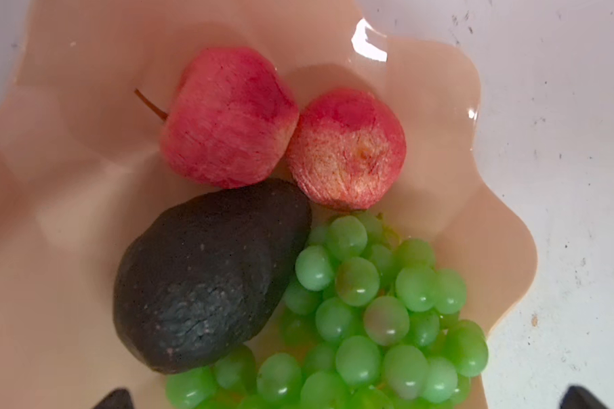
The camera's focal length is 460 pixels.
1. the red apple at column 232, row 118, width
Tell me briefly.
Something like 1.8 inches.
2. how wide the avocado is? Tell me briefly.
About 2.3 inches, judging by the image.
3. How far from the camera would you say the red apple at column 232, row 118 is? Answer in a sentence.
The depth is 6.9 inches.
